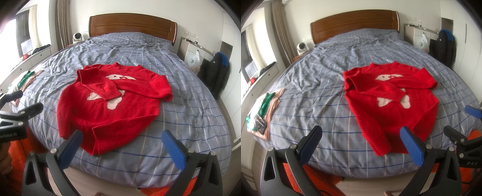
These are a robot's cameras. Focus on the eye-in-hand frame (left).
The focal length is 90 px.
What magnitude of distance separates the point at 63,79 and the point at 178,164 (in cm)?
50.3

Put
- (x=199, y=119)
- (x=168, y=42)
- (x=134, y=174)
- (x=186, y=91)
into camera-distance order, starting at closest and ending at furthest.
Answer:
(x=134, y=174) → (x=199, y=119) → (x=186, y=91) → (x=168, y=42)

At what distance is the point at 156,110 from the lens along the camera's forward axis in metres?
0.262

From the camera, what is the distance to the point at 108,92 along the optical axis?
0.308 meters

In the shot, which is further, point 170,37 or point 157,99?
point 170,37

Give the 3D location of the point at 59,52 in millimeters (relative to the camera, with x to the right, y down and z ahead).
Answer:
(-794, -669, 845)

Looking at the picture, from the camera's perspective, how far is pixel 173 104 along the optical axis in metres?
0.302

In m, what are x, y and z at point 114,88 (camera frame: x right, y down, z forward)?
(-0.024, -0.053, 0.316)

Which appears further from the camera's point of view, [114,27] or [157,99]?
[114,27]

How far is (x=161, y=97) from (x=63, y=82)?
1.371ft

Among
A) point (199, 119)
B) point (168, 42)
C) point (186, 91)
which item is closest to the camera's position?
point (199, 119)

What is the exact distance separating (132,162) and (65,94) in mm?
273

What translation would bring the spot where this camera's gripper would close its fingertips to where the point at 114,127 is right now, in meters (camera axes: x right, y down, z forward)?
(-0.018, 0.017, 0.082)

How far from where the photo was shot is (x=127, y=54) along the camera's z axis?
64.2 centimetres

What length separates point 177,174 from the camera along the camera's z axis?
15.4 cm

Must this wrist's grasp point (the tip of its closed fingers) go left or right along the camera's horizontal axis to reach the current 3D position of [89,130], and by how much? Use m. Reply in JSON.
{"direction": "left", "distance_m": 0.078}

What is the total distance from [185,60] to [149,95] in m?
1.470

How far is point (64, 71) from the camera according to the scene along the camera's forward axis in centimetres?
44.8

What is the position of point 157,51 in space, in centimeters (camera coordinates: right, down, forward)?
(39.1, -58.8, 85.3)

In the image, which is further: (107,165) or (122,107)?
(122,107)

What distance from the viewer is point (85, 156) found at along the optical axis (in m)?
0.194

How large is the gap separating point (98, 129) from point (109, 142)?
0.127ft

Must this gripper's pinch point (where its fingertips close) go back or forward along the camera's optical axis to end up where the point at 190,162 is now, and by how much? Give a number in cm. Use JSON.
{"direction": "back", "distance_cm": 8.2}

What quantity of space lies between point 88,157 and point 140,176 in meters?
0.139

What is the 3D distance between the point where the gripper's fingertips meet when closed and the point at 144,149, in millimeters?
116

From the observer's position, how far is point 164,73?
44.7 cm

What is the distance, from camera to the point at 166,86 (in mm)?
313
